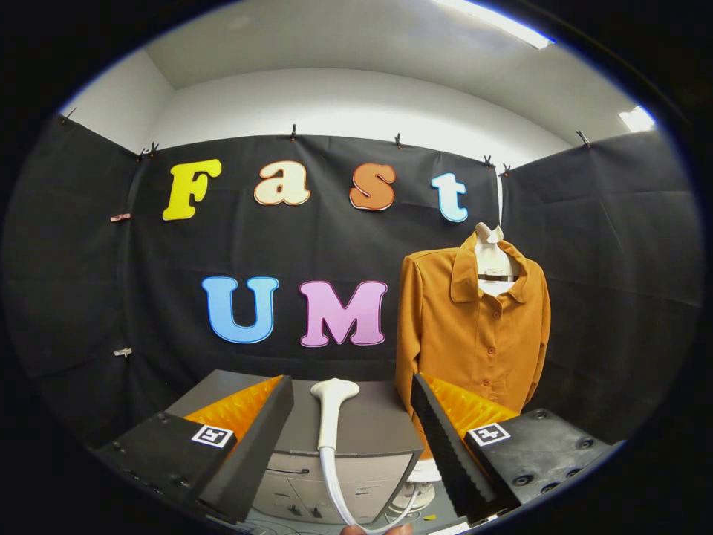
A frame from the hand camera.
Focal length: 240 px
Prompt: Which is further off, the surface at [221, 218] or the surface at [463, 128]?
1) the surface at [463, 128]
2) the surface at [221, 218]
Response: 1)

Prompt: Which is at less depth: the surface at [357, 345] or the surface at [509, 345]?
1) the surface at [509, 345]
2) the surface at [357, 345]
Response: 1)

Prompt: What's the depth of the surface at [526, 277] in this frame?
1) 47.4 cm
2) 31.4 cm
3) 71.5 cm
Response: 1)

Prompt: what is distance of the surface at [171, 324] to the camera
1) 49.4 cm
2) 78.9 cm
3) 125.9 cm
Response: 2)

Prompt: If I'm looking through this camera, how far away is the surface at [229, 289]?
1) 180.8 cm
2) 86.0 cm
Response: 2)

